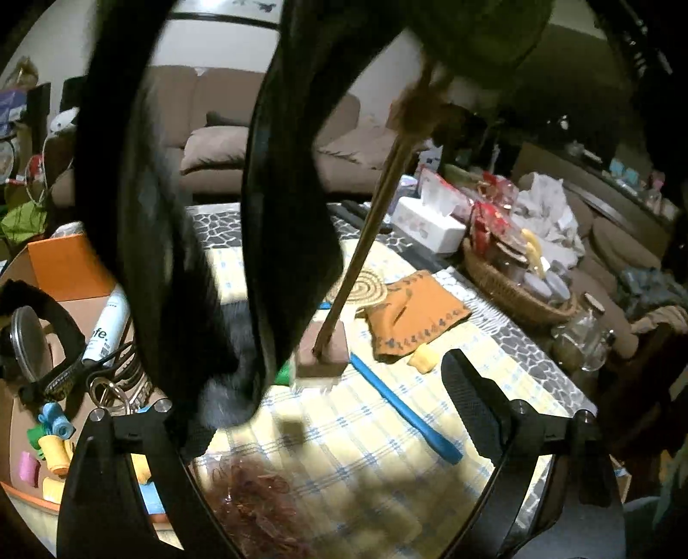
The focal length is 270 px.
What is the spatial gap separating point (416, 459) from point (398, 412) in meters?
0.06

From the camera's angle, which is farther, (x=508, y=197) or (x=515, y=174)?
(x=515, y=174)

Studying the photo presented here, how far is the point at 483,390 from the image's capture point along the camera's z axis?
0.08m

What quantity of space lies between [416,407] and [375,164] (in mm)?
1426

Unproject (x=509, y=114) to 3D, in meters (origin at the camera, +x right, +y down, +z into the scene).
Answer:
(2.169, -2.114, 2.458)

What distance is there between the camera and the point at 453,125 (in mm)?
2050

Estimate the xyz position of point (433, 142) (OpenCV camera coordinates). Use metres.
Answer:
(0.814, -1.202, 2.053)

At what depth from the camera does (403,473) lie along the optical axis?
189 mm

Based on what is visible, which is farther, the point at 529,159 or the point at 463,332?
the point at 529,159

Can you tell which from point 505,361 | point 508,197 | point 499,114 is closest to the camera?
point 505,361

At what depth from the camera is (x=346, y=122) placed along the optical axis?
168.6cm

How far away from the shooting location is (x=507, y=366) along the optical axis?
1.116ft

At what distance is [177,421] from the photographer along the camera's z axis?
2.50 inches

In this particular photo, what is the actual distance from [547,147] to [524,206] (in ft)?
2.98

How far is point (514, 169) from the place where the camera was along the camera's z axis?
1.64m

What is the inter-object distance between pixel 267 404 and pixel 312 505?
105mm

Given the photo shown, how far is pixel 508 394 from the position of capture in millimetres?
292
